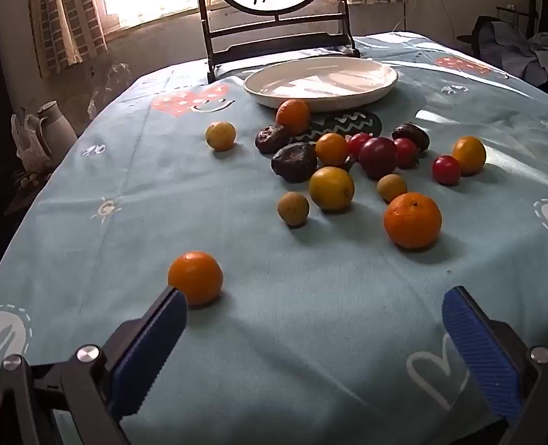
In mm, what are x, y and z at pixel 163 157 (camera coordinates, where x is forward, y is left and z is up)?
(399, 151, 84)

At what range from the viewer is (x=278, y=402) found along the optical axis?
0.15 metres

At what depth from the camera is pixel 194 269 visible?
0.676 ft

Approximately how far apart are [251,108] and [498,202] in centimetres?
38.5

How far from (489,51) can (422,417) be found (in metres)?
1.44

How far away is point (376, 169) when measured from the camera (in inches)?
11.28

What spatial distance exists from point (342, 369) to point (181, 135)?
395 millimetres

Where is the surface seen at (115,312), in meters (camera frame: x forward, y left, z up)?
(0.218, 0.125, -0.071)

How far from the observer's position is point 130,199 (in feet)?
1.11

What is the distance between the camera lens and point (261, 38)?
1193mm

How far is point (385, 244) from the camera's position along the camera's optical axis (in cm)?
23.6

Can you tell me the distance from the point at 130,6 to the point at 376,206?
1.40 meters

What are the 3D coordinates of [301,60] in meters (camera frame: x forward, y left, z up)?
(0.573, -0.049, 0.326)

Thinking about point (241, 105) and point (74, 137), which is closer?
point (241, 105)

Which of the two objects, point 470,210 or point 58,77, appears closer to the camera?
point 470,210

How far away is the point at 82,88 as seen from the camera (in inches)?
46.75

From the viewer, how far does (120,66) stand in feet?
3.61

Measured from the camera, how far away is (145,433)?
144 mm

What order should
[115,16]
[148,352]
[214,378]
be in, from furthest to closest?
[115,16] > [214,378] > [148,352]

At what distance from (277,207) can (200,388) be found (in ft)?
0.52

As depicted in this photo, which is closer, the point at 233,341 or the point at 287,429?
the point at 287,429

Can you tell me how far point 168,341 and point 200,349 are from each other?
0.304 feet

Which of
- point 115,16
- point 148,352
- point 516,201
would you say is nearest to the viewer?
point 148,352
